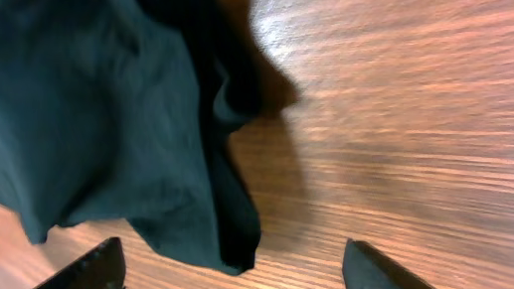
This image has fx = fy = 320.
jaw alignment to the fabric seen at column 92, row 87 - 7.7 centimeters left; 2.5 centimeters up
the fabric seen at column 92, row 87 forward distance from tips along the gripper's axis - 8.9 centimeters
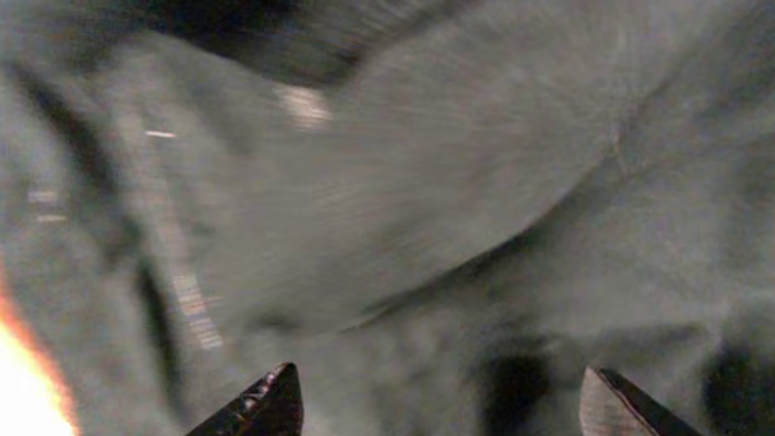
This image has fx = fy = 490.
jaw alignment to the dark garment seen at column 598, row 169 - 3.6 centimeters right; 2.9 centimeters up
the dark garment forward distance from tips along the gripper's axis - 4.3 centimeters
